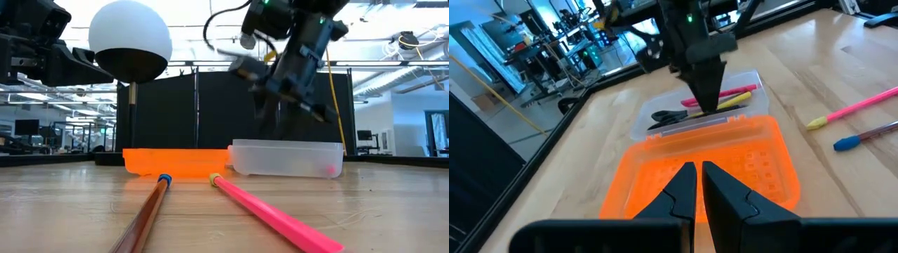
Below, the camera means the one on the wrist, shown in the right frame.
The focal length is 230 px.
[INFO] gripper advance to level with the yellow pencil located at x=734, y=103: 11.5 inches
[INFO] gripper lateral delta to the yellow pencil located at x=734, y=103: right: 3.6 inches
